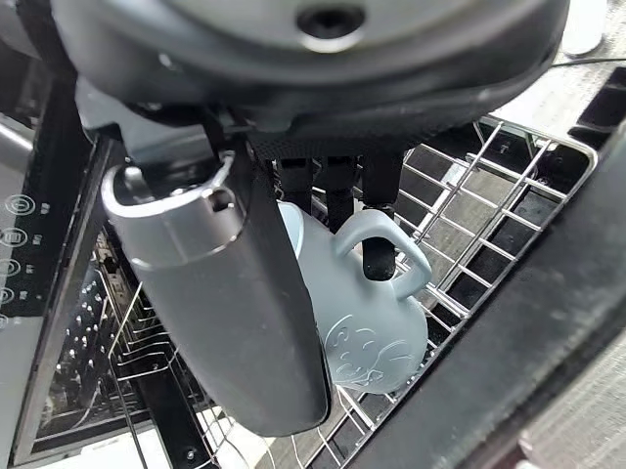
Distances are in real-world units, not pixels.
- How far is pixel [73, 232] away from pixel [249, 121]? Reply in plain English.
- Taking depth into account, pixel [73, 232] and pixel [249, 121] are 20.4 centimeters apart.
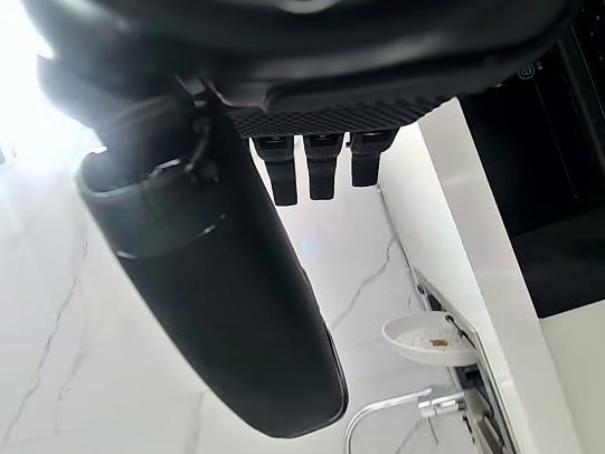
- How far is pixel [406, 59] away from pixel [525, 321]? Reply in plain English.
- Taking depth into account, pixel [406, 59] and pixel [525, 321] are 32.2 centimeters apart.
